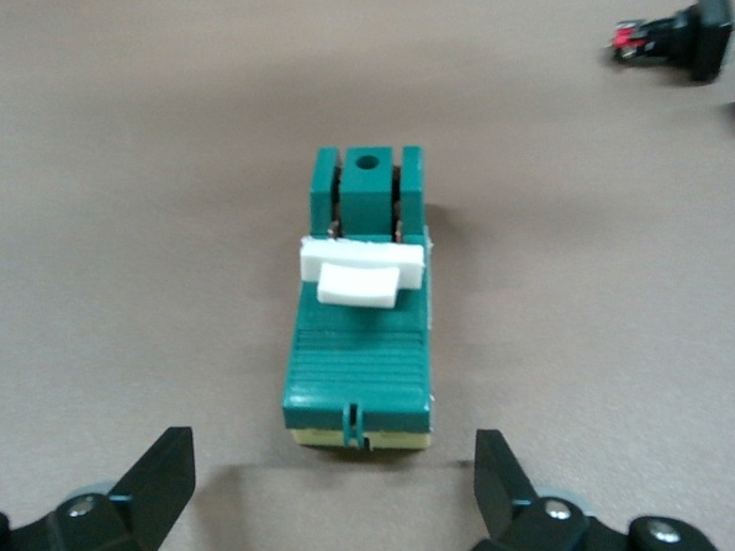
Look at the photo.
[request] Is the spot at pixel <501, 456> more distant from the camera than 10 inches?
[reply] No.
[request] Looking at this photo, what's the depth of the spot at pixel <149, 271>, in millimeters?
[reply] 213 millimeters.
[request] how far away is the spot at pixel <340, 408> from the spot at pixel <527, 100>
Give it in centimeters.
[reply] 23.1 centimeters.
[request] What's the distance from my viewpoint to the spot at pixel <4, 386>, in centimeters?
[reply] 17.9 centimeters.
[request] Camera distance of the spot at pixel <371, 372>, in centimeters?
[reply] 14.1 centimeters.
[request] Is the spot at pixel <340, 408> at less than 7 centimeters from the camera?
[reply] No.
